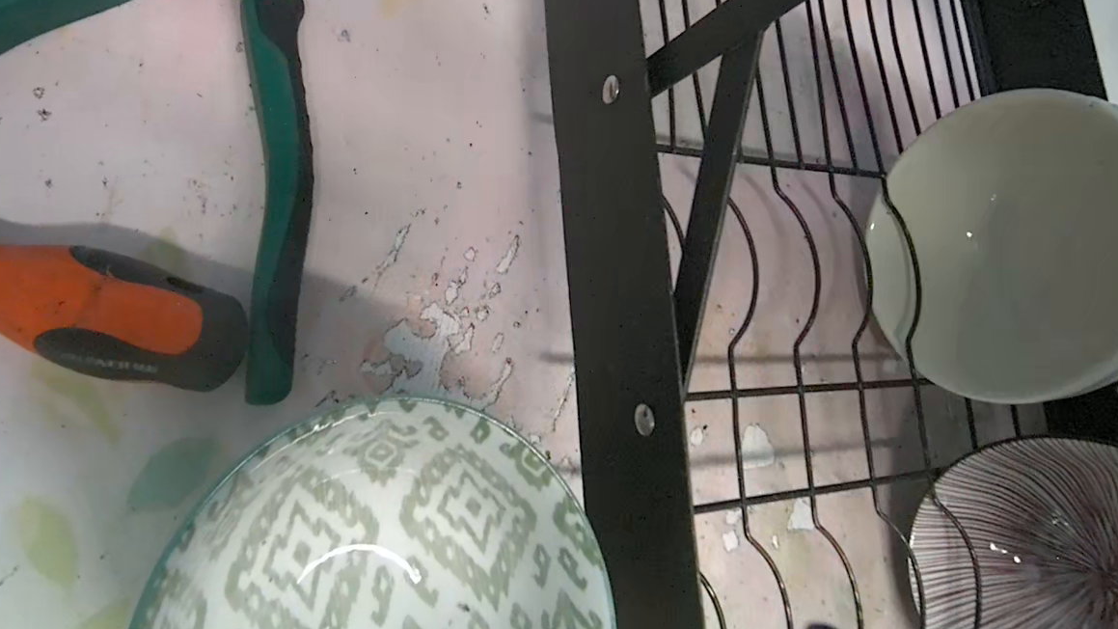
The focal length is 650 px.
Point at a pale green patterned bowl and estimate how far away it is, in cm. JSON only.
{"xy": [380, 613], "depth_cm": 19.8}
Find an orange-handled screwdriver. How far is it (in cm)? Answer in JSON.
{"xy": [20, 292], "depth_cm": 16.0}
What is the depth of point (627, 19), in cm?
20.1
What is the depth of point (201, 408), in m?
0.195
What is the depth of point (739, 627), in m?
0.257
